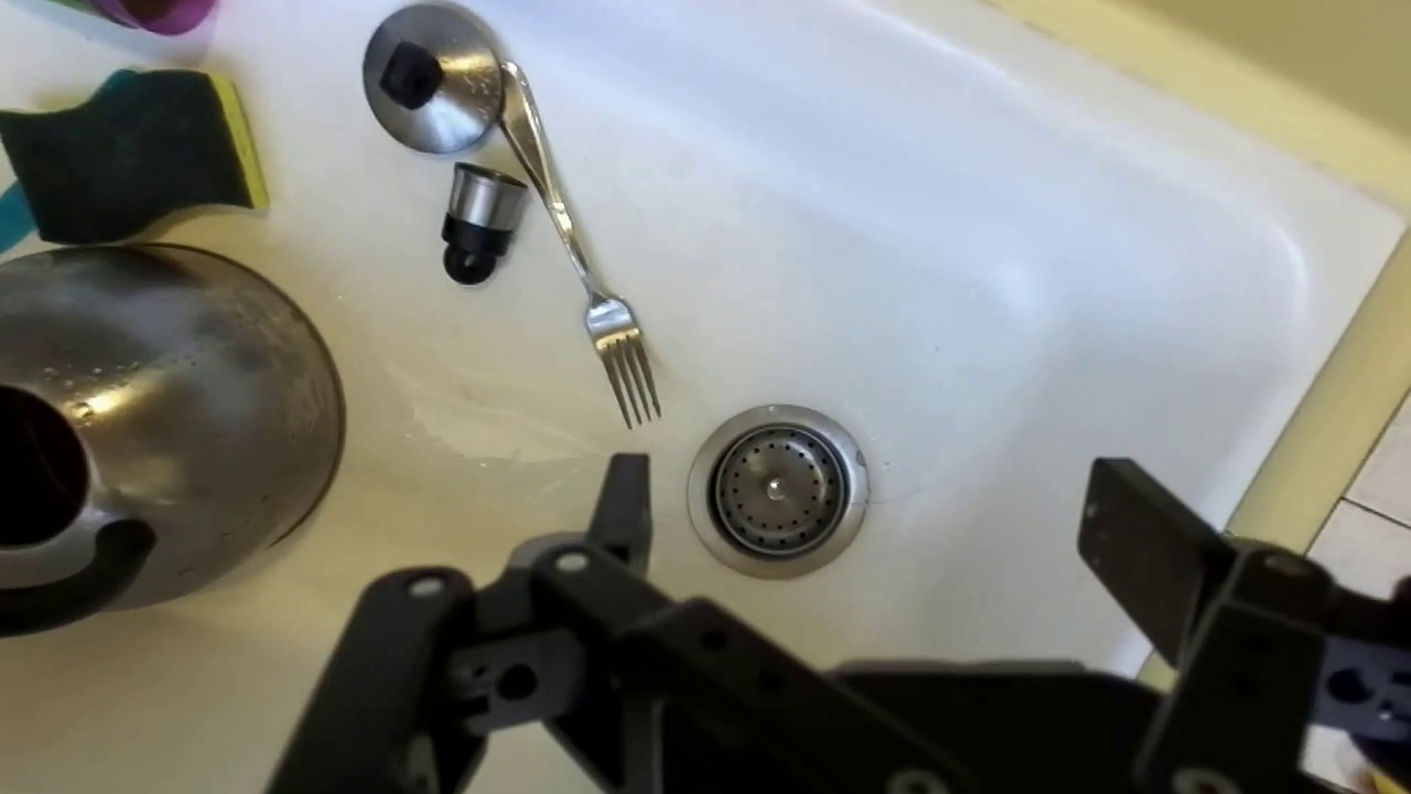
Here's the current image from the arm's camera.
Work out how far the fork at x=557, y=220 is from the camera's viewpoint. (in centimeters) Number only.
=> 45.2
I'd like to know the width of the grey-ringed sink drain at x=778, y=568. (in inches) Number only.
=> 4.4
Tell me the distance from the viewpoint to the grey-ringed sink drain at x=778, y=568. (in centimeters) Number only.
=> 50.9
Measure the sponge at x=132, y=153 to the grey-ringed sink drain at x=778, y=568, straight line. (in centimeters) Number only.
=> 42.5
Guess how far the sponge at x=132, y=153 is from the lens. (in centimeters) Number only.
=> 42.1
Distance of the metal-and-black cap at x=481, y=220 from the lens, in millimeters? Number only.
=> 429
